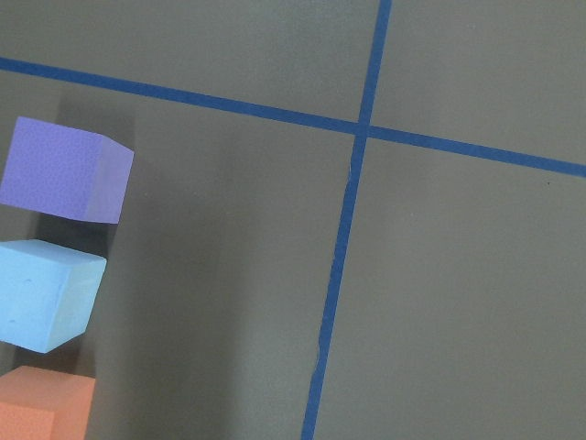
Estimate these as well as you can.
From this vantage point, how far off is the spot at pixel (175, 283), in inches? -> Maybe 13.7 in.
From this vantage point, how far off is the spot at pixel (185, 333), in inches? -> Maybe 13.7 in.
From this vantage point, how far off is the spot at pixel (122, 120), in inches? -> Maybe 13.8 in.
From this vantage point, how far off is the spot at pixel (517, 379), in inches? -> Maybe 13.9 in.
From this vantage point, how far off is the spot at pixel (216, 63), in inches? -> Maybe 13.9 in.
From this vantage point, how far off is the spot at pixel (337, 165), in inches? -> Maybe 13.9 in.
